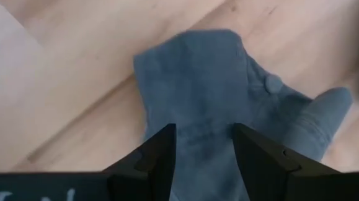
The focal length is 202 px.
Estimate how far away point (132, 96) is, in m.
0.150
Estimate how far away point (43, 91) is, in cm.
13.4
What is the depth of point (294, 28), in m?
0.180
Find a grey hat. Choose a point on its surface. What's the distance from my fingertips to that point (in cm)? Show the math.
Where the fingertips would meet: pixel (206, 134), depth ≈ 11.0 cm
Grey hat: pixel (204, 97), depth ≈ 13.8 cm
Forward = object depth - fingertip depth = 13.8 - 11.0 = 2.8 cm
Right of the fingertips ≈ 0.1 cm
Down from the fingertips ≈ -2.0 cm
Distance = √(forward² + right² + down²) = √(2.8² + 0.1² + (-2.0)²) = 3.4 cm
